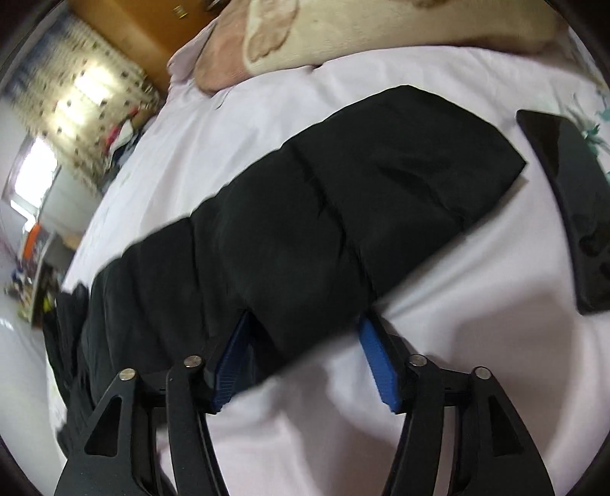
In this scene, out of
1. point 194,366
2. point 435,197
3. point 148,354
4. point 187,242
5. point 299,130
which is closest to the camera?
point 194,366

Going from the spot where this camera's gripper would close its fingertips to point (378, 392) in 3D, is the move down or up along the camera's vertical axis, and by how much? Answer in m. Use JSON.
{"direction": "down", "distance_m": 0.018}

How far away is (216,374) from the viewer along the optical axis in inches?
2.58

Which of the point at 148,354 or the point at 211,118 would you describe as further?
the point at 211,118

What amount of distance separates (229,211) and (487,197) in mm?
131

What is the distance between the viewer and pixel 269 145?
18.3cm

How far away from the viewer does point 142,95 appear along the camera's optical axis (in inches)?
43.09

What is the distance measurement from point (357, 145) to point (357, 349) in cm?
9.7

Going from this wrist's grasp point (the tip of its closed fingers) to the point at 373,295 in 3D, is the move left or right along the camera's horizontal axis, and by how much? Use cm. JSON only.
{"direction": "right", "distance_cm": 2.7}

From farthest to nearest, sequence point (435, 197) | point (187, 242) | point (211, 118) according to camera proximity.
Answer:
1. point (211, 118)
2. point (187, 242)
3. point (435, 197)

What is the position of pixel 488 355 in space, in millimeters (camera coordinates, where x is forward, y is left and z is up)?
(64, -72, -39)

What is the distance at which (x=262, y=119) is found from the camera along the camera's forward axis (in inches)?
8.15

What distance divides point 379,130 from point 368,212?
0.050m

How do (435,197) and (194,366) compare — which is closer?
(194,366)

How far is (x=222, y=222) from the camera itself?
126 mm

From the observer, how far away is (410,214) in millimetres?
88

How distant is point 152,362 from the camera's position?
110 millimetres

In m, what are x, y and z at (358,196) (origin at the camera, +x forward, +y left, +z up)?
(0.100, -0.024, 0.026)

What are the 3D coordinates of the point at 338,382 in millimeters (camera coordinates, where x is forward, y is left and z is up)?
(87, -15, -53)

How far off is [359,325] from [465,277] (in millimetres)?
49

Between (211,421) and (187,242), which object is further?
(187,242)

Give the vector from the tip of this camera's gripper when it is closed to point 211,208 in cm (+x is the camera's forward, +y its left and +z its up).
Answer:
(1.2, 6.1, 6.7)

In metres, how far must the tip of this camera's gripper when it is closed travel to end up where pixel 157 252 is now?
0.111

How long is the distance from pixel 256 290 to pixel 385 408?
0.075m

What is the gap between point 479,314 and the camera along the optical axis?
0.231 feet

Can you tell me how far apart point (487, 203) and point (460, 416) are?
3.36 inches

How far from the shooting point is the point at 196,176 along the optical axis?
23.0 centimetres
